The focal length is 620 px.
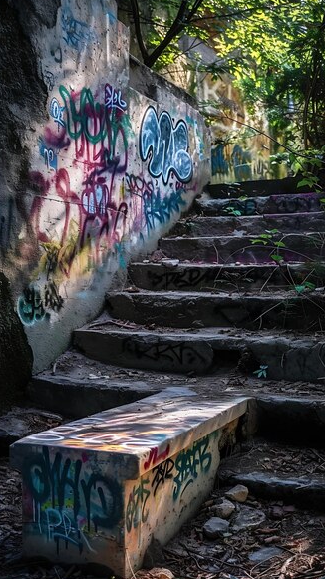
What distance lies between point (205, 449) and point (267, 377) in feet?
3.58

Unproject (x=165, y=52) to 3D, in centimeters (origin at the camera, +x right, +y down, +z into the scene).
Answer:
(5, -325, 861)

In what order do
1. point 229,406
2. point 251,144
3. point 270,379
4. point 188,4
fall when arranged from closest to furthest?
point 229,406 < point 270,379 < point 188,4 < point 251,144

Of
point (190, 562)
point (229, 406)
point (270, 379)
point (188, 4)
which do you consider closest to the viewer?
point (190, 562)

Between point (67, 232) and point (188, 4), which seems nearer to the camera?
point (67, 232)

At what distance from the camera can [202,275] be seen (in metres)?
5.24

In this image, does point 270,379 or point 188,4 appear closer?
point 270,379

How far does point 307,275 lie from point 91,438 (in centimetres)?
268

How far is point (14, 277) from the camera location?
4040 millimetres

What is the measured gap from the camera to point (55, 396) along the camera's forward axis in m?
4.12

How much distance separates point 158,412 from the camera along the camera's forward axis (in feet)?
10.3

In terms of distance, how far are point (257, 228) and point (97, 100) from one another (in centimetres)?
203

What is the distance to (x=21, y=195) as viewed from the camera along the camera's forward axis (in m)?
4.09

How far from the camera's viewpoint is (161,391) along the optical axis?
12.6 feet

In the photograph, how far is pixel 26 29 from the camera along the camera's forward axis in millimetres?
4142

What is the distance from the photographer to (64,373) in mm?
4336

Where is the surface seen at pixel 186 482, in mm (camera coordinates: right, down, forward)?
(114, 906, 2917)

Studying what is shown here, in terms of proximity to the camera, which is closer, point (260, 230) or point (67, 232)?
point (67, 232)

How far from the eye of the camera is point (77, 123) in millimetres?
4694

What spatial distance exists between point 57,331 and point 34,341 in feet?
0.95

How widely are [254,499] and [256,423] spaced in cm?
58

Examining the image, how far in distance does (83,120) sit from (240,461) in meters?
2.81

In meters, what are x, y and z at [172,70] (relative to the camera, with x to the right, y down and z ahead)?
(0.17, -3.53, 10.11)
